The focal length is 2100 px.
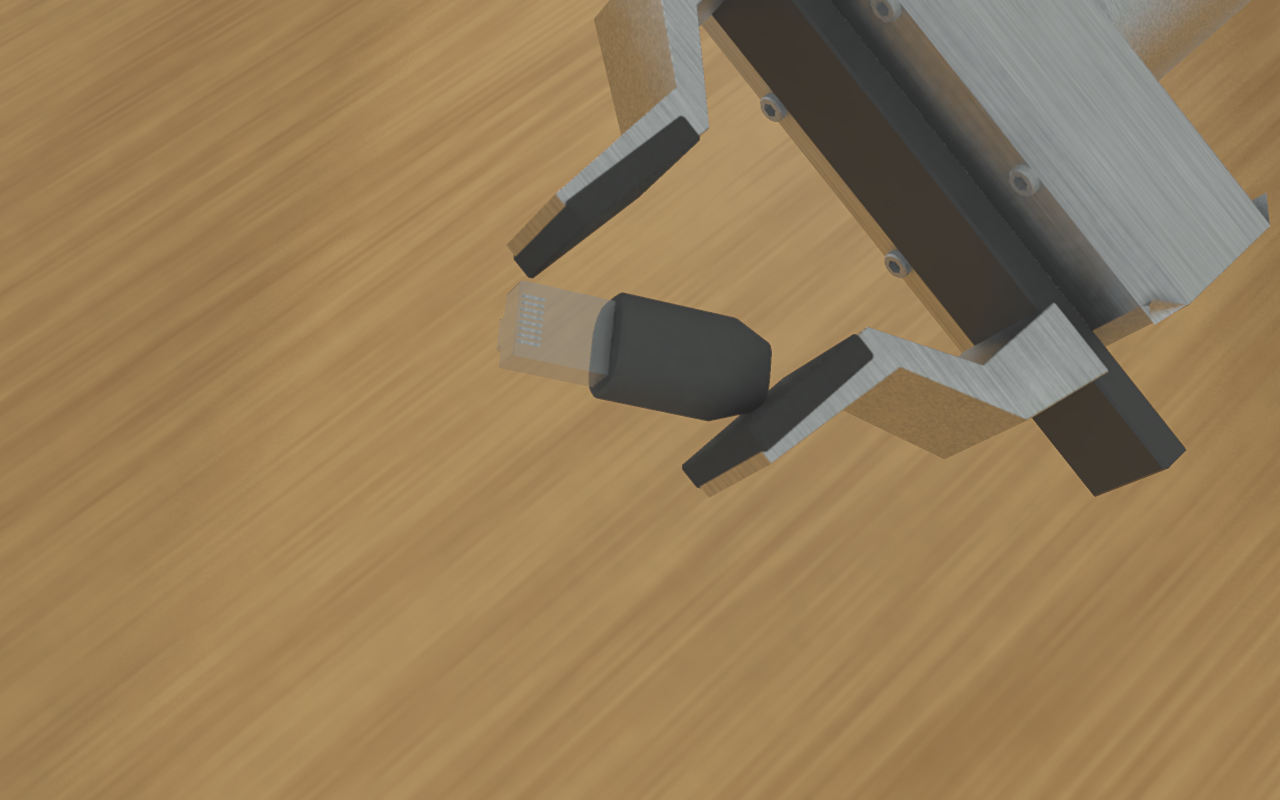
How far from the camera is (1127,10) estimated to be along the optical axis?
1.111 feet

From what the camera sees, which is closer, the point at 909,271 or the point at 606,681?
the point at 909,271

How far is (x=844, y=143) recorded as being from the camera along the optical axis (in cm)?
33.9

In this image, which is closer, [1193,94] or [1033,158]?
[1033,158]

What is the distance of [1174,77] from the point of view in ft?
1.665

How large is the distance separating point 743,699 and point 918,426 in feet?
0.257

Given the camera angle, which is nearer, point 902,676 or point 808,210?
point 902,676

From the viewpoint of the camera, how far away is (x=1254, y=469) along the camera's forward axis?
1.381 feet

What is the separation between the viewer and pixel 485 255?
0.471 meters

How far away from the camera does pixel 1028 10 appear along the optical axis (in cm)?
32.2

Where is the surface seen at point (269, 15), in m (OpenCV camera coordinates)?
(-0.095, -0.098, 0.536)

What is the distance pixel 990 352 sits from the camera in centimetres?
32.5

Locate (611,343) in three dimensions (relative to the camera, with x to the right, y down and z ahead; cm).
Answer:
(-0.4, -0.8, 30.6)

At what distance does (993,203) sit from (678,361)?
61 millimetres

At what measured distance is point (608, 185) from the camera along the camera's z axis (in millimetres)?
302

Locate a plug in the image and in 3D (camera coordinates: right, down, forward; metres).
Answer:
[636, 351], at (-0.001, -0.007, 0.304)

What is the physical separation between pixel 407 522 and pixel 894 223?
0.128 metres

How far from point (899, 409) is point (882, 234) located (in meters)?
0.041
